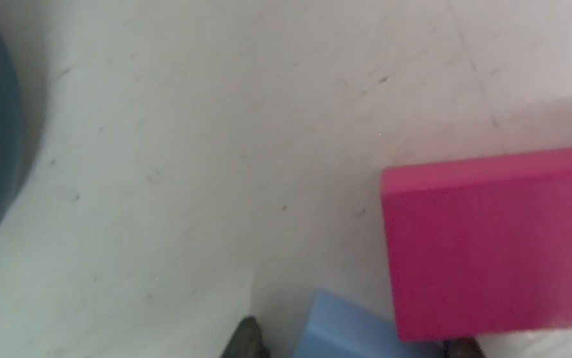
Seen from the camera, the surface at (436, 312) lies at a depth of 8.2cm.
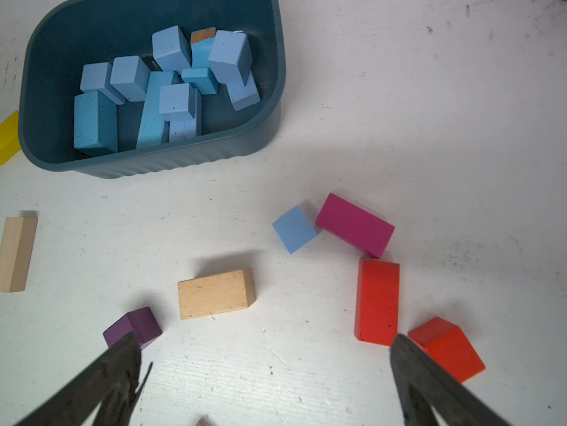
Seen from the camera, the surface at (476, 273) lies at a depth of 21.2cm.
